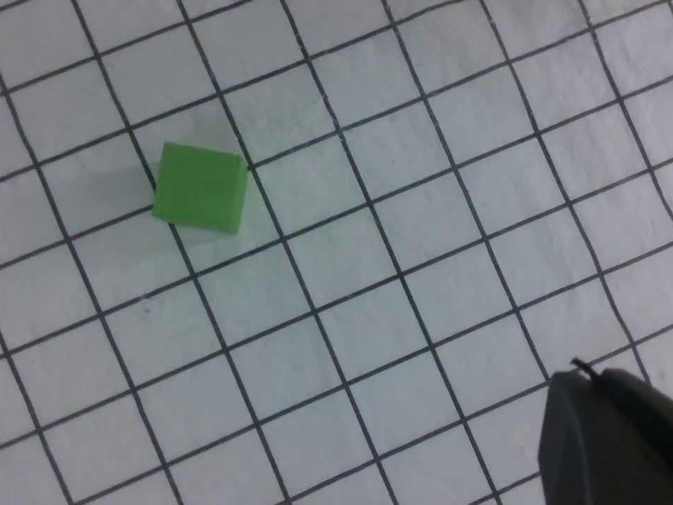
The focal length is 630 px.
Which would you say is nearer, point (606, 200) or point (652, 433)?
point (652, 433)

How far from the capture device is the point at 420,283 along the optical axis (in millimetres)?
327

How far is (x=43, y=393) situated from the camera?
0.31 metres

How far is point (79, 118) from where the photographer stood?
1.060ft

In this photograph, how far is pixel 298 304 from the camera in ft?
1.06

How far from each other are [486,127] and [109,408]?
0.24 metres

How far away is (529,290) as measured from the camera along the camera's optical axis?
13.02 inches

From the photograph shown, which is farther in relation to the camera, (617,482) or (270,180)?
(270,180)

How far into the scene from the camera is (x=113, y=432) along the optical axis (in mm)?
311

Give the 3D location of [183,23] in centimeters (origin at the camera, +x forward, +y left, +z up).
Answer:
(33.1, 7.9, 11.8)

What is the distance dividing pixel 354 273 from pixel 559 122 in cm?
13.7

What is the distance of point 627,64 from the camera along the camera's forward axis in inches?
13.64

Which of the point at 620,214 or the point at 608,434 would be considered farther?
the point at 620,214

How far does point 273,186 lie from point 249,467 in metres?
0.14

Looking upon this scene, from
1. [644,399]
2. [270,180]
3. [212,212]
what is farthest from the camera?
[270,180]

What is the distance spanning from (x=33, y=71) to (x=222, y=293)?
14.7 cm

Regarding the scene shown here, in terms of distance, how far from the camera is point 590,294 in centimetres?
33.3

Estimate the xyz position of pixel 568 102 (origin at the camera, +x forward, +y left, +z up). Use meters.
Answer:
(0.342, -0.125, 0.081)

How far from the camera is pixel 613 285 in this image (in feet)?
1.10

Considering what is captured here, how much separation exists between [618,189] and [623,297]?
0.189 feet

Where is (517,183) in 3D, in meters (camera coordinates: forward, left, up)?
(0.336, -0.096, 0.037)

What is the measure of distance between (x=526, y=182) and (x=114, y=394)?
0.24 meters

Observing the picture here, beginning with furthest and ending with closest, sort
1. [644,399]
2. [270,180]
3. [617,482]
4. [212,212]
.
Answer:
[270,180] → [212,212] → [644,399] → [617,482]
